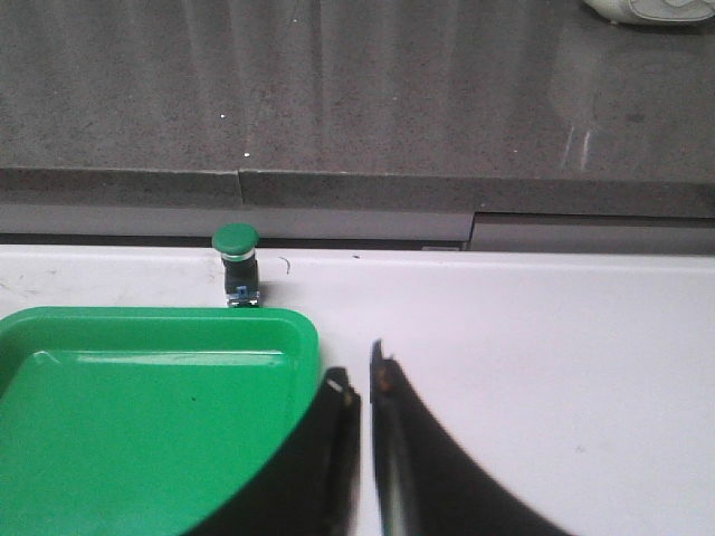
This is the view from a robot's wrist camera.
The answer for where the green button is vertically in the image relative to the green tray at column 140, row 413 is up.
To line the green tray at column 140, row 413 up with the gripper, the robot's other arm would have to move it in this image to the right.
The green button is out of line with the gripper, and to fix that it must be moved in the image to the right.
